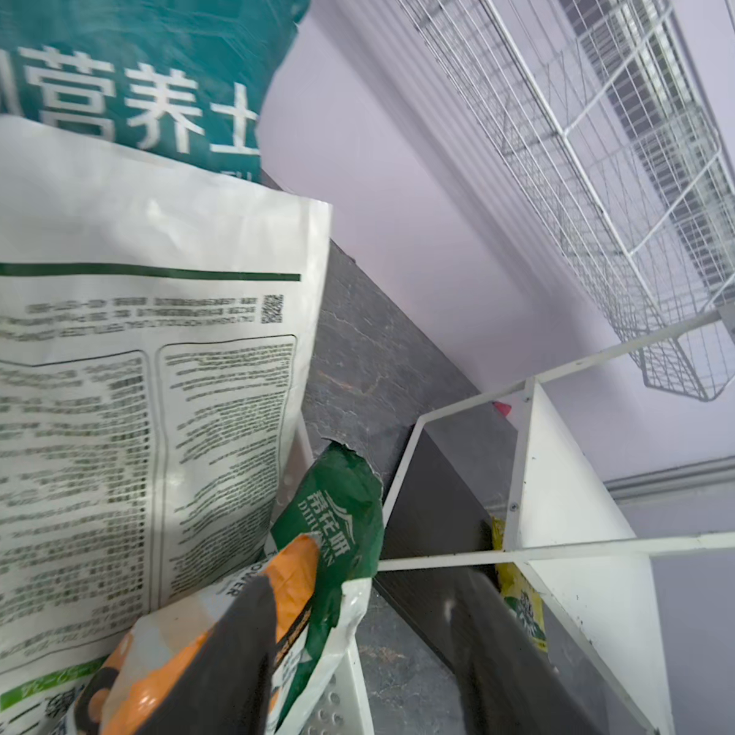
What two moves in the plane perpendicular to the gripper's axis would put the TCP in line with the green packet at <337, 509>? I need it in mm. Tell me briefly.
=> Go 13mm left and 89mm down.
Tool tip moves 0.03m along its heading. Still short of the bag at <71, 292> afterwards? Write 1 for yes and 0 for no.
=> 1
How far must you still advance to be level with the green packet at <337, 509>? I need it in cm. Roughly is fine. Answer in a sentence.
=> Moving straight along its axis, the tool tip reaches the level of the green packet at <337, 509> after 11cm.
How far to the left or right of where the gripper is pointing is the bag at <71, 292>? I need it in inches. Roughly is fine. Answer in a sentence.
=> Laterally, the bag at <71, 292> lies away from the gripper tips by 4in left.
